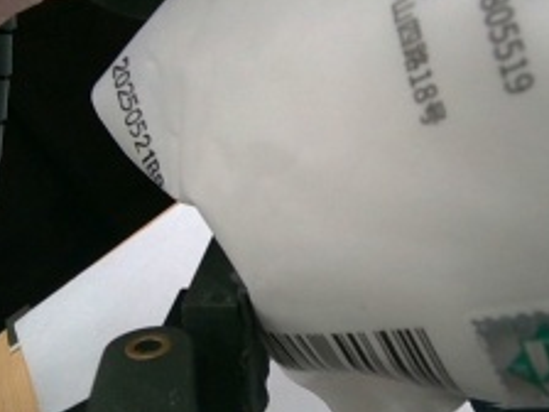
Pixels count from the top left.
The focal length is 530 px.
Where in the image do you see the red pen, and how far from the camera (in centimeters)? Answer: I don't see the red pen anywhere in the frame.
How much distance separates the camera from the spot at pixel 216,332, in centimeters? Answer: It's 7.5cm away.
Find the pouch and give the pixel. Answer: 479,180
